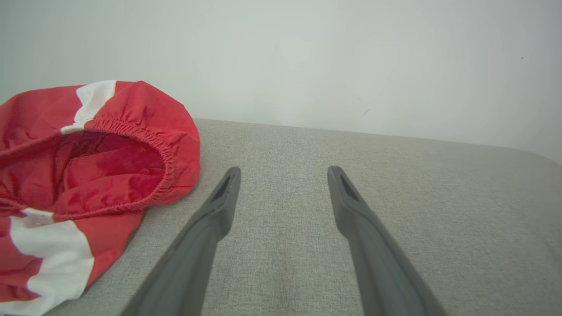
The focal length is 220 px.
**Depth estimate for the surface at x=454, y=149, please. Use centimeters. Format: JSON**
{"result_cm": 42.8}

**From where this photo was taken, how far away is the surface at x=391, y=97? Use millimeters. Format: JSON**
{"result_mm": 578}

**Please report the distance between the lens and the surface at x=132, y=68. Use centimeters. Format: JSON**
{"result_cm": 52.7}

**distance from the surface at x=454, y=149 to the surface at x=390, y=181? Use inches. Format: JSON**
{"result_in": 9.7}

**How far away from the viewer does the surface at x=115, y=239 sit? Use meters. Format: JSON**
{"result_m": 0.182}

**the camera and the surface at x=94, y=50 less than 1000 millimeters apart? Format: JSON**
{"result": true}

